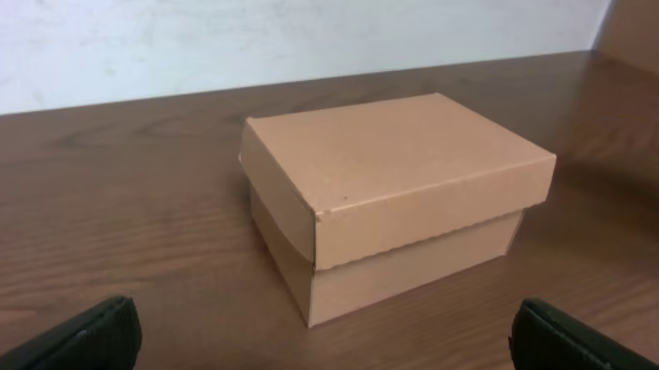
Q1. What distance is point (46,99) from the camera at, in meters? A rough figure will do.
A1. Approx. 0.51 meters

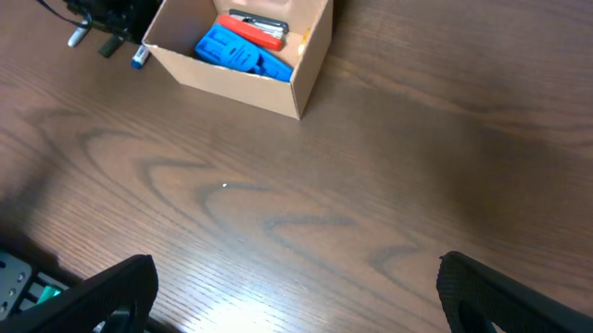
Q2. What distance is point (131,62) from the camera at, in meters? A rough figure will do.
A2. Approx. 0.47 meters

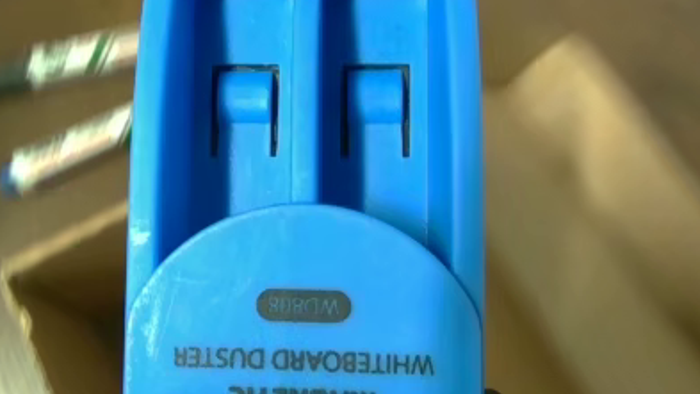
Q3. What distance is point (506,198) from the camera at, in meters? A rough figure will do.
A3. Approx. 0.31 meters

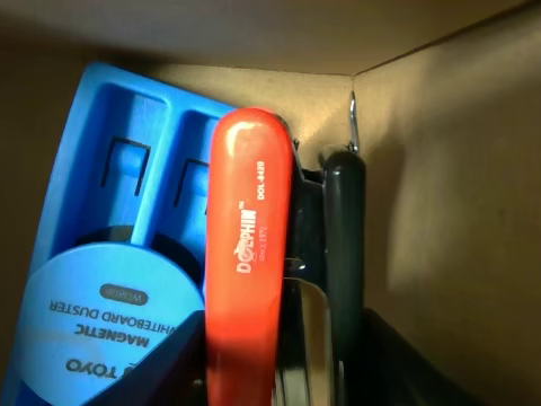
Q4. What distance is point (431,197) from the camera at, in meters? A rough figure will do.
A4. Approx. 0.09 meters

